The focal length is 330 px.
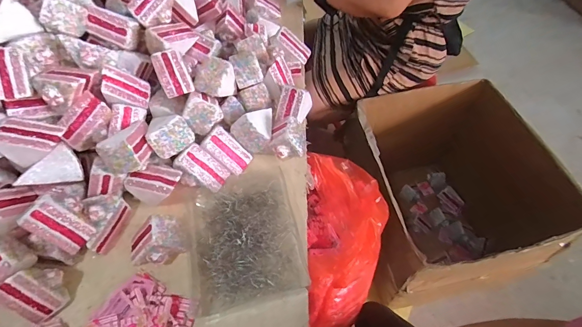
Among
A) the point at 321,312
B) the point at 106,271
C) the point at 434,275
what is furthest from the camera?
the point at 434,275

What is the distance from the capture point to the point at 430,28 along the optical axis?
1109mm

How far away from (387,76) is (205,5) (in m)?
0.67

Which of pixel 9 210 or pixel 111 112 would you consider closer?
pixel 9 210

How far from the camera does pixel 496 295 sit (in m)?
1.22

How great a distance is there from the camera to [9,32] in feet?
1.87

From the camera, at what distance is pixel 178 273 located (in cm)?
52.3

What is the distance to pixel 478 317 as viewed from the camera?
4.185 feet

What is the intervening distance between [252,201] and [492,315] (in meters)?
1.21

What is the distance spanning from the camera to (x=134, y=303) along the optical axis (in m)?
0.47

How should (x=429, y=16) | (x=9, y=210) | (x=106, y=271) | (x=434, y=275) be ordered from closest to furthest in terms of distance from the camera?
1. (x=9, y=210)
2. (x=106, y=271)
3. (x=434, y=275)
4. (x=429, y=16)

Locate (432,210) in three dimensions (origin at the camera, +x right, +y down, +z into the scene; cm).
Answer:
(66.5, 22.2, 153.3)

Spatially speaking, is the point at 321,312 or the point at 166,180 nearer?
the point at 166,180

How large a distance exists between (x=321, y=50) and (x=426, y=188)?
886mm

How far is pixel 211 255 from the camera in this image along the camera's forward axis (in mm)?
530

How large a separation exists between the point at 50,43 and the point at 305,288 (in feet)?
1.99

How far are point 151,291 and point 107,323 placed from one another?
0.213 ft

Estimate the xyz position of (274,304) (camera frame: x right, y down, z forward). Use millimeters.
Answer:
(-24, 210, 485)

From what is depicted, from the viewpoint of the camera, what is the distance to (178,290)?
1.663 ft

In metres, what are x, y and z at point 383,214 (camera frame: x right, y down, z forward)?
(0.195, 0.108, 0.686)

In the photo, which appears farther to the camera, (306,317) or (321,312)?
(321,312)

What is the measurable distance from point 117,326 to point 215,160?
292 millimetres

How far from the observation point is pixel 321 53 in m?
1.20
